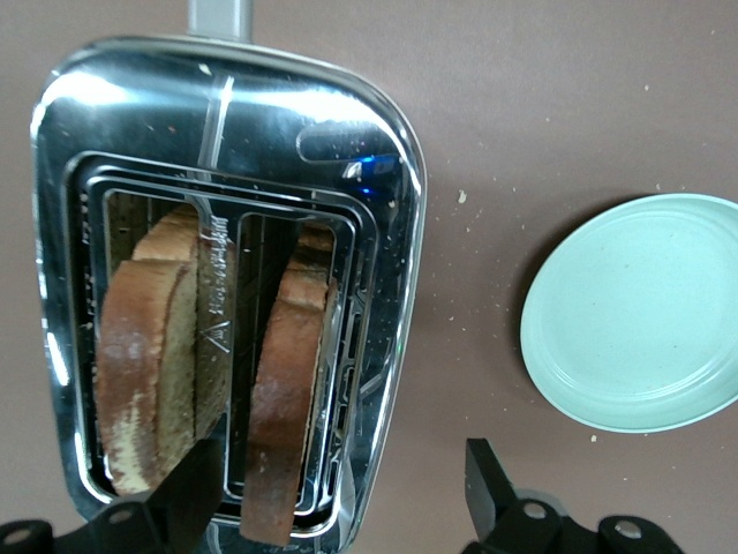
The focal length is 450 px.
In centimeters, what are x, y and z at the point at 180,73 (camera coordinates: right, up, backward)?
(-6.5, 7.1, -15.0)

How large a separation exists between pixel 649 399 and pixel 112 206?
41.1 cm

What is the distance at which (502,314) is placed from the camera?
0.368m

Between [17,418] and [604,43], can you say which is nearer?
[604,43]

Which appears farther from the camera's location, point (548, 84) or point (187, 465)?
point (548, 84)

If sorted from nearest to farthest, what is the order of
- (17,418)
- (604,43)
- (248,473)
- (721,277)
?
(248,473) → (604,43) → (721,277) → (17,418)

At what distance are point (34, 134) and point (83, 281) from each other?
57 millimetres

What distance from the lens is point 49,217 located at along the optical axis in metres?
0.171

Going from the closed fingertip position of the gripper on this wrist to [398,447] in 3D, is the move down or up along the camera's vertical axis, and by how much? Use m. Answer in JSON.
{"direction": "down", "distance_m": 0.094}

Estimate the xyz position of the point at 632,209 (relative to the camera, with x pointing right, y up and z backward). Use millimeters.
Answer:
(185, 51, -316)

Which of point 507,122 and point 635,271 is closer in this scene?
point 507,122

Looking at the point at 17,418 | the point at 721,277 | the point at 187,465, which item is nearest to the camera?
the point at 187,465

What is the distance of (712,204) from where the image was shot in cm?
30.9

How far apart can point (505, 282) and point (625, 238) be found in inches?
3.65

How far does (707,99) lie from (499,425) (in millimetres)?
298

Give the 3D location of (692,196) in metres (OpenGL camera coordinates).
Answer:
(0.221, 0.059, -0.306)

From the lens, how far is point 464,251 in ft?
1.156

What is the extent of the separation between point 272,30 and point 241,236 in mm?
209

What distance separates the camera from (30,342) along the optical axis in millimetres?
406

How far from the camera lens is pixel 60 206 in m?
0.168

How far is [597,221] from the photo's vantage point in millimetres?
320

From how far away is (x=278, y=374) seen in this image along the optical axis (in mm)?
148

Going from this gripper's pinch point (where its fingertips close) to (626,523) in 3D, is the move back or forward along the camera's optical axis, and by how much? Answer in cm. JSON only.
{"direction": "back", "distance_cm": 6.6}

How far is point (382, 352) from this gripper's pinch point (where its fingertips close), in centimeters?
4.1

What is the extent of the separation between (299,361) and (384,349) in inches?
1.73

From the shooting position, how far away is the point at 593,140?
320 mm

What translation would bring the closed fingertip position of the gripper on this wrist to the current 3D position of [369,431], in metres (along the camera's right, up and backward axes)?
(0.009, -0.004, -0.034)
